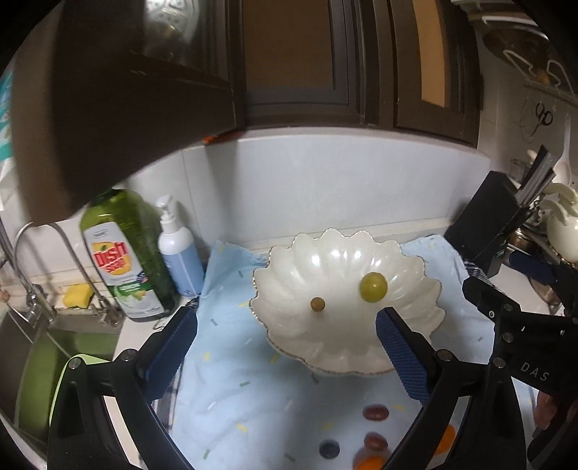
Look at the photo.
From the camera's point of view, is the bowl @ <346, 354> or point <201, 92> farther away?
As for point <201, 92> and the bowl @ <346, 354>, the farther away is the bowl @ <346, 354>.
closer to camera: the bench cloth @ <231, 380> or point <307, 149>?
Between the bench cloth @ <231, 380> and point <307, 149>, the one more in the foreground is the bench cloth @ <231, 380>.
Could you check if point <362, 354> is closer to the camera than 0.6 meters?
yes
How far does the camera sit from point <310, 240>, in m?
The distance from the camera to point <310, 240> is 0.409 meters.
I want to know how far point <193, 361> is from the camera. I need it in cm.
From the lens, point <193, 361> is about 26.5 centimeters away.
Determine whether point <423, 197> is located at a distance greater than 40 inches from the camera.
no
